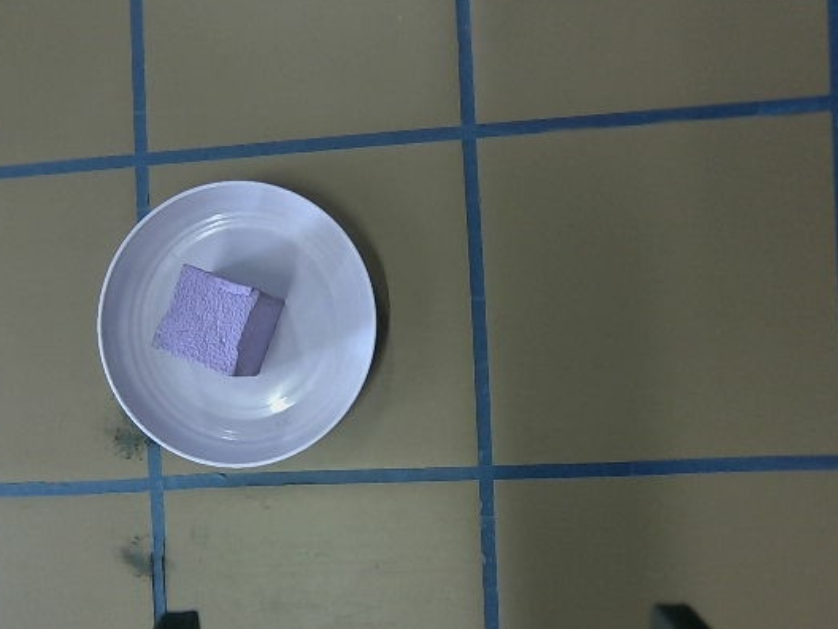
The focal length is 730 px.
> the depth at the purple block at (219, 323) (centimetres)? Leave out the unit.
47.4
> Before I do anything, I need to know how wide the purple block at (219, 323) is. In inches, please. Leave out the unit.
2.8
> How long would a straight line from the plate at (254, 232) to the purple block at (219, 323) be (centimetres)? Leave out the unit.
8.6
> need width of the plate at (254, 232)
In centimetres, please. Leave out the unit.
19.7
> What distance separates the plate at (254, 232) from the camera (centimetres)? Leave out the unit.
52.6
